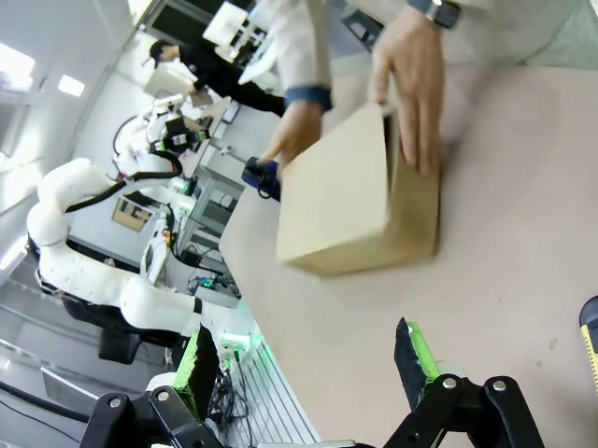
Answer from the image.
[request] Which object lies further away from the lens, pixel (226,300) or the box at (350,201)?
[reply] pixel (226,300)
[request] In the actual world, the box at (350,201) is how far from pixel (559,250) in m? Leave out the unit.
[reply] 0.245
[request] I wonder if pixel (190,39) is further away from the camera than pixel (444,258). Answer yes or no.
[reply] Yes.
